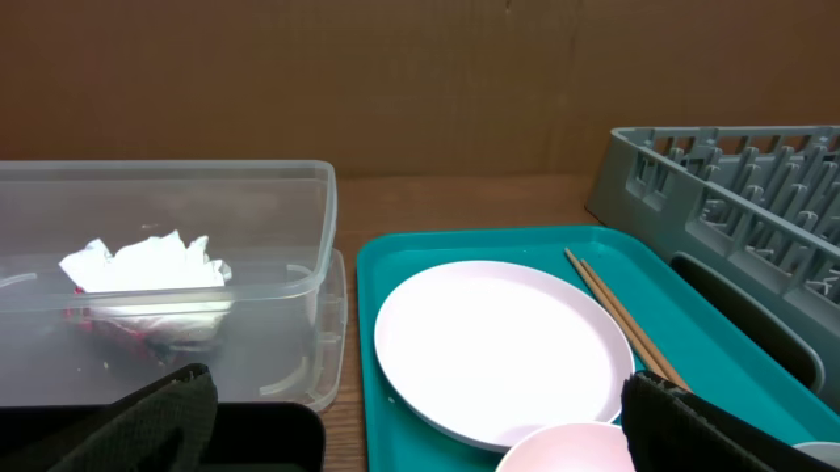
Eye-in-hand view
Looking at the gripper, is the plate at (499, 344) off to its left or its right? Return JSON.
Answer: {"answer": "right"}
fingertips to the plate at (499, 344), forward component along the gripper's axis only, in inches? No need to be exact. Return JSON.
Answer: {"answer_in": 7}
